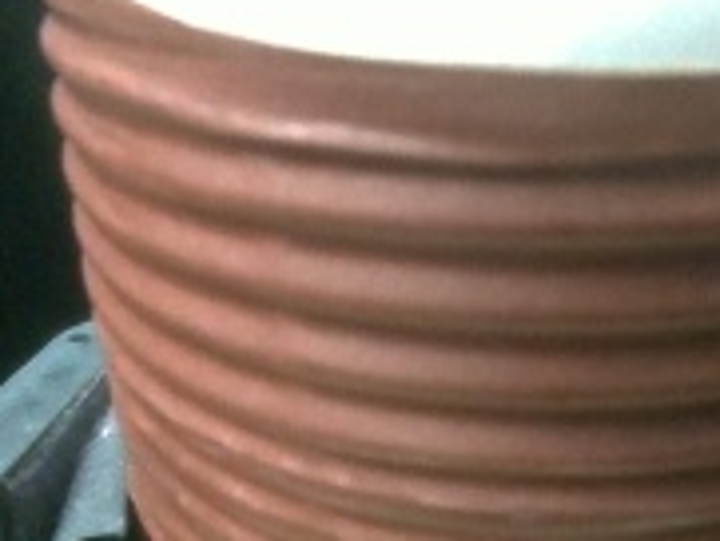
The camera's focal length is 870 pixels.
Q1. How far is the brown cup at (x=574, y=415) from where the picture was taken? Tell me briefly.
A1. The z-distance from the camera to the brown cup at (x=574, y=415) is 4.7 centimeters.

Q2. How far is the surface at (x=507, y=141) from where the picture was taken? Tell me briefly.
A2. The z-distance from the camera to the surface at (x=507, y=141) is 4.2 centimeters.

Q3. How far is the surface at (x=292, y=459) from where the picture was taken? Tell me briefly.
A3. The z-distance from the camera to the surface at (x=292, y=459) is 5.3 centimeters.

